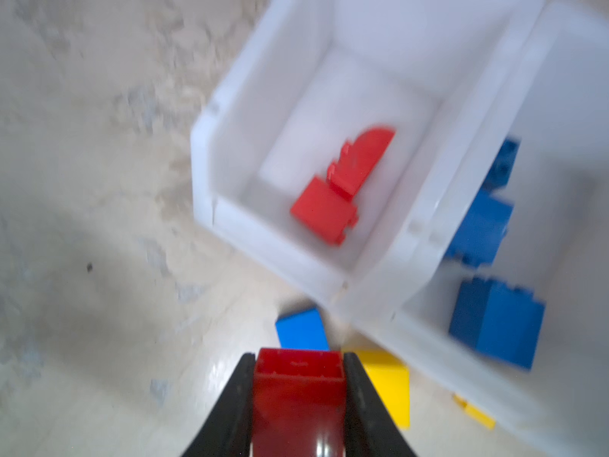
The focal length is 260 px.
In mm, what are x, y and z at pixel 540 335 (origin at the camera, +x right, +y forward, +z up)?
(150, 168, -64)

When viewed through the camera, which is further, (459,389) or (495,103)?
(459,389)

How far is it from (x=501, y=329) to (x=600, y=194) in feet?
0.401

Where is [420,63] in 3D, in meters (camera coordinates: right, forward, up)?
(0.081, 0.180, 0.108)

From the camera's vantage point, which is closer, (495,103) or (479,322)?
(495,103)

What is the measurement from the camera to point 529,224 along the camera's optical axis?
18.8cm

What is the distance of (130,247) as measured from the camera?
20.5cm

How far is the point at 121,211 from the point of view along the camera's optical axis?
0.684 ft

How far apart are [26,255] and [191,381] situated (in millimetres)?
171

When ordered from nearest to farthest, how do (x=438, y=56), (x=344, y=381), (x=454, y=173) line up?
(x=344, y=381)
(x=454, y=173)
(x=438, y=56)

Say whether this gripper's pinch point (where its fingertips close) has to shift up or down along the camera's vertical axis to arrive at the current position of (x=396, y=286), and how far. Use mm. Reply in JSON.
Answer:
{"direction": "up", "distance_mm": 23}

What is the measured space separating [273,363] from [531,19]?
0.596 feet

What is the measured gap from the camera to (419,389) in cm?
18.5

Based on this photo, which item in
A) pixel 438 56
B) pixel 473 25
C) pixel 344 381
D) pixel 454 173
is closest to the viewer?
pixel 344 381

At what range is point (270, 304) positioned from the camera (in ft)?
0.640

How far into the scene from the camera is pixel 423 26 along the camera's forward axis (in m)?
0.156

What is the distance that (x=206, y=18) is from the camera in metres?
0.222

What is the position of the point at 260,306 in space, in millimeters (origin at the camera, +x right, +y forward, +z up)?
(-33, 195, -55)

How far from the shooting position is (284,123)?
203mm

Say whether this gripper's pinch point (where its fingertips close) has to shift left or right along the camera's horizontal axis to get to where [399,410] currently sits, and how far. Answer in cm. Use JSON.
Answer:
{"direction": "right", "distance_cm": 5.9}

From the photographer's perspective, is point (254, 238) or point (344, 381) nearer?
point (344, 381)

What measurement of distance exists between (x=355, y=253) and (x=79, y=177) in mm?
237

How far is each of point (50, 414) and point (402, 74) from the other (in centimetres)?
36.5

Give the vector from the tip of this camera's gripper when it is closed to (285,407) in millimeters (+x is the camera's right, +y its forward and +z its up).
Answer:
(-2, -18, 0)

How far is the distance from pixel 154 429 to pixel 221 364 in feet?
0.218

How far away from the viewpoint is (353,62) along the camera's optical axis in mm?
207

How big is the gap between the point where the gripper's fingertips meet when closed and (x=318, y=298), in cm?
6.7
